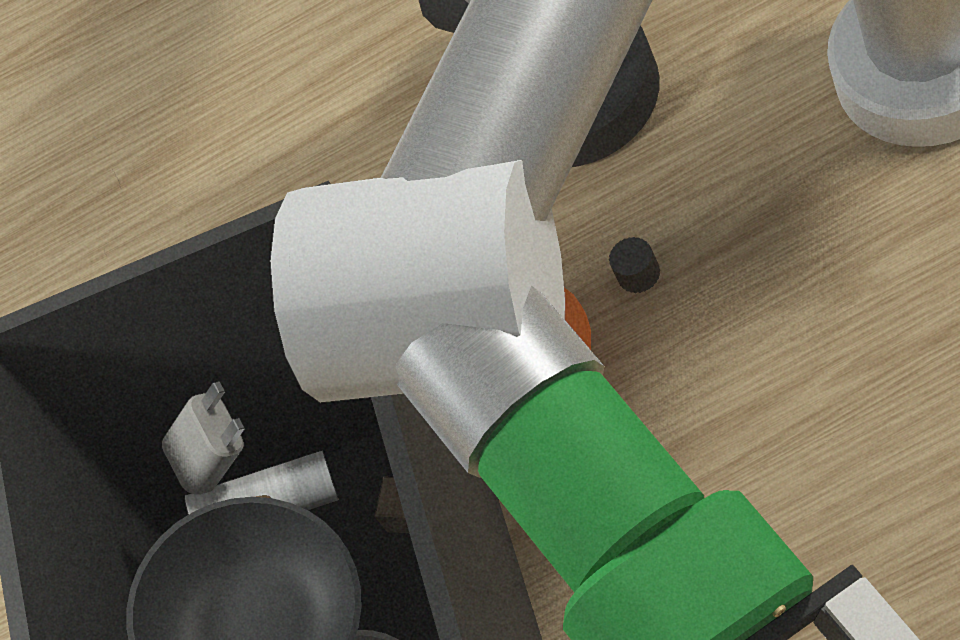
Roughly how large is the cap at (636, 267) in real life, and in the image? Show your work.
Physical span ≈ 3.0 cm
Endpoints: (623, 240), (646, 289)
Apparent span = √((646 − 623)² + (289 − 240)²) = 54 px
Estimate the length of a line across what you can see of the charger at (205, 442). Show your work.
Physical span ≈ 4.0 cm
Endpoints: (185, 406), (223, 475)
Apparent span = √((223 − 185)² + (475 − 406)²) = 79 px
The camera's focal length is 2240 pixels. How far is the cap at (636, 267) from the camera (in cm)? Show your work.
Depth = focal length × physical span ÷ apparent span = 2240 × 3.0 ÷ 54 = 124.4 cm
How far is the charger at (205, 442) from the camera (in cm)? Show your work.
Depth = focal length × physical span ÷ apparent span = 2240 × 4.0 ÷ 79 = 113.4 cm
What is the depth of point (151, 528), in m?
1.267
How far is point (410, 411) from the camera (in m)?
1.059
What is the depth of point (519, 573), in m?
1.199
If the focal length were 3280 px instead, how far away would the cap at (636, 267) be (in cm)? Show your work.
Depth = focal length × physical span ÷ apparent span = 3280 × 3.0 ÷ 54 = 182.2 cm
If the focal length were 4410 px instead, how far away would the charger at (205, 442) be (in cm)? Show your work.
Depth = focal length × physical span ÷ apparent span = 4410 × 4.0 ÷ 79 = 223.3 cm
